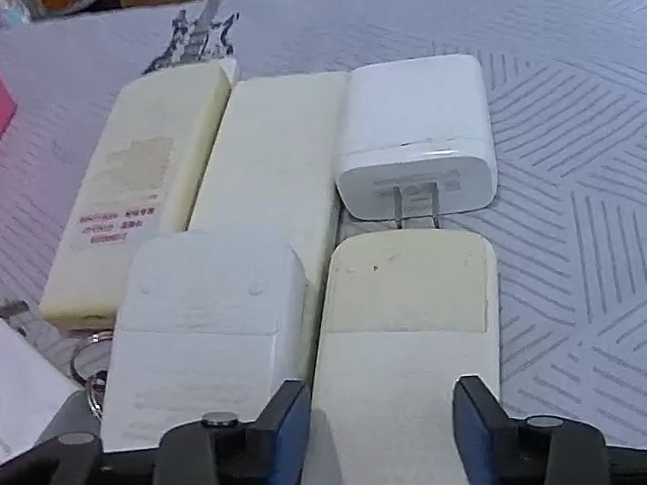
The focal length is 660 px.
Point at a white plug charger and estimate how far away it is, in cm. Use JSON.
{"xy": [416, 140], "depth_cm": 21.7}
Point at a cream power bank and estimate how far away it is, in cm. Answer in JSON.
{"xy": [408, 316], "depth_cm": 18.9}
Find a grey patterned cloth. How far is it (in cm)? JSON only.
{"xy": [617, 202], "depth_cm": 22.3}
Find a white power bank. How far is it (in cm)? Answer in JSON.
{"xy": [211, 325], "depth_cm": 18.1}
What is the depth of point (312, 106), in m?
0.254
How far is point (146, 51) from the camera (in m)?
0.334
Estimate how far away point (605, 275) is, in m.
0.206
